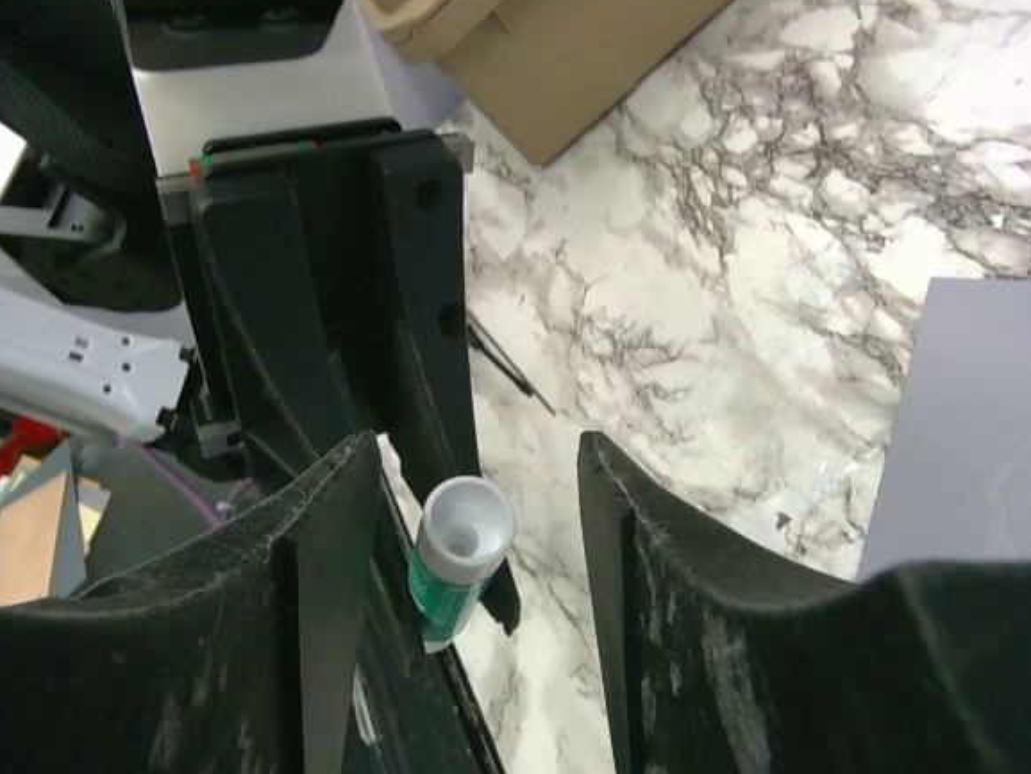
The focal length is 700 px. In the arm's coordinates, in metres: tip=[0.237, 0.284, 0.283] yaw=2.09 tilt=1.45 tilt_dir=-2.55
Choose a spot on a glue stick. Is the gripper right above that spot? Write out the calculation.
Glue stick: pixel (469, 522)
Where the gripper would land: (784, 639)
Gap right in the picture ~ -0.004 m
Gap up in the picture ~ -0.015 m (as if seen from straight overhead; perspective puts the point's pixel above the landing spot)
Picture right, in the arm's axes = (cos(yaw), sin(yaw)) = (cos(2.09), sin(2.09)) = (-0.496, 0.868)
Picture up, in the arm's axes = (-sin(yaw), cos(yaw)) = (-0.868, -0.496)
Move = gap right * picture right + gap up * picture up = -0.004 * (-0.496, 0.868) + (-0.015) * (-0.868, -0.496) = (0.015, 0.004) m
Goal = tip + move = (0.237, 0.284) + (0.015, 0.004) = (0.252, 0.288) m
Length of the move = sqrt(0.015**2 + 0.004**2) = 0.016 m
Lined up (within 0.02 m)? 0.016 < 0.02, so yes
